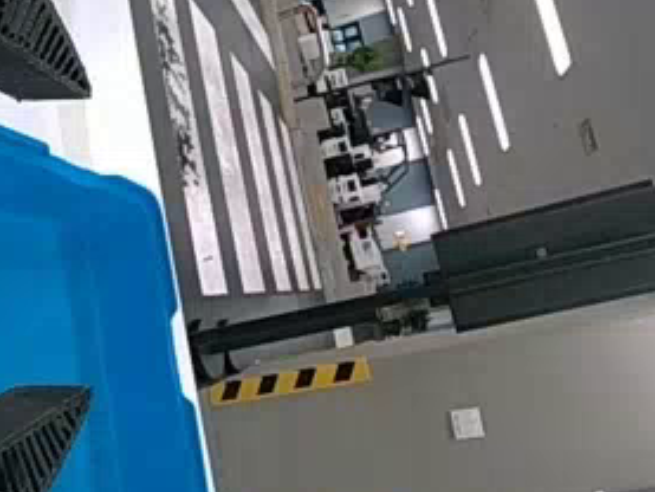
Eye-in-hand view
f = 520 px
Query: Give me the range from the camera to the spot at pixel x=105, y=105.
Result: 0.58m
Query: How far off is the spot at pixel x=79, y=223 from whoever took this picture?
Result: 0.45m
Query: Give me the direct distance from the spot at pixel x=530, y=452 to the spot at pixel x=79, y=223.
Result: 2.31m
Query: Work out how much farther the spot at pixel x=540, y=74 lies from the camera than the spot at pixel x=221, y=204 does.
Result: 1.62m
Query: Need depth of the spot at pixel x=481, y=474 from the camera.
Result: 2.30m
Query: Could you estimate how far the spot at pixel x=632, y=223 is from the camera?
Result: 1.65m
